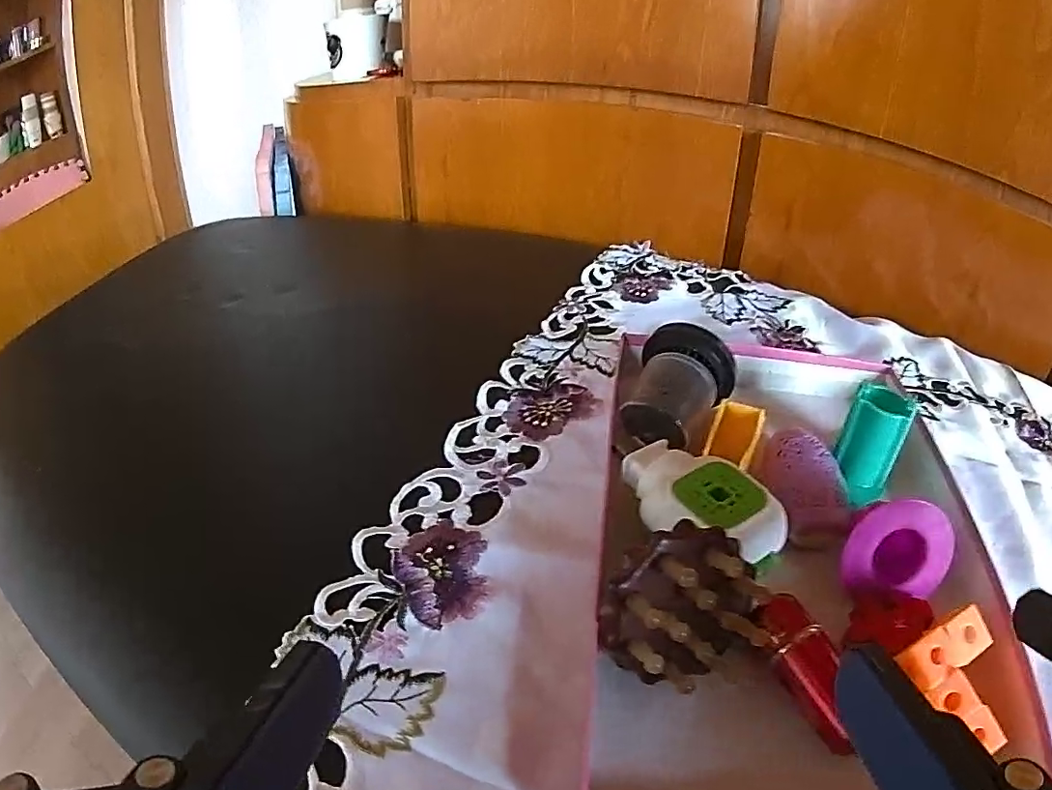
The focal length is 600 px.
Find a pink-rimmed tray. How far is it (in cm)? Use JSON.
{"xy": [593, 666], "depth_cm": 20.7}
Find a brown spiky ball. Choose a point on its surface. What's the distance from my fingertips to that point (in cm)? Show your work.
Where the fingertips would meet: at (587, 625), depth ~ 13.1 cm
Brown spiky ball: at (675, 608), depth ~ 20.1 cm
Ahead = object depth - fingertip depth = 20.1 - 13.1 = 7.0 cm
Right of the fingertips ~ 3.1 cm
Down from the fingertips ~ 1.3 cm
Straight-line distance = sqrt(ahead**2 + right**2 + down**2) = sqrt(7.0**2 + 3.1**2 + 1.3**2) = 7.8 cm
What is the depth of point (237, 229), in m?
0.655
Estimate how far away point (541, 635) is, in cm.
24.2
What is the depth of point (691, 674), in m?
0.204
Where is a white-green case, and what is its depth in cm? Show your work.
Position in the image: (714, 497)
Edge pixels: (623, 473), (787, 528)
Apparent size = sqrt((787 - 623)**2 + (528 - 473)**2) = 173 px
True size ~ 7.7 cm
Distance from the camera = focal length * true size / apparent size = 600 * 7.7 / 173 = 26.7 cm
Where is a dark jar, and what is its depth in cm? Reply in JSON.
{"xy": [680, 376], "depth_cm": 30.6}
